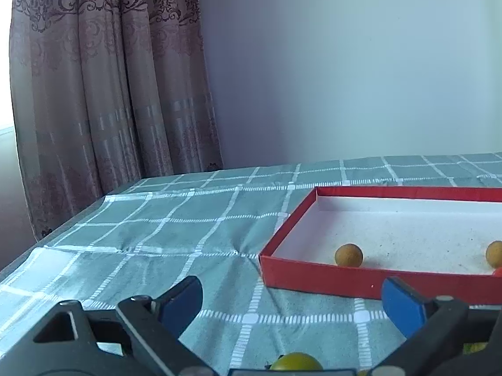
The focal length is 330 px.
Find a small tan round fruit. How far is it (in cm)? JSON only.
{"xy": [349, 255], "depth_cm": 29.7}
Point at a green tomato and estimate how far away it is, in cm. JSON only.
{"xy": [293, 362], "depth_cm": 17.6}
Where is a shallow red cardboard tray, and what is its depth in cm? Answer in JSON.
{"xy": [281, 272], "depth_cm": 28.4}
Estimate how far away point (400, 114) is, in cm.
111.8
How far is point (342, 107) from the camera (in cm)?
118.5
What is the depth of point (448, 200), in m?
0.388
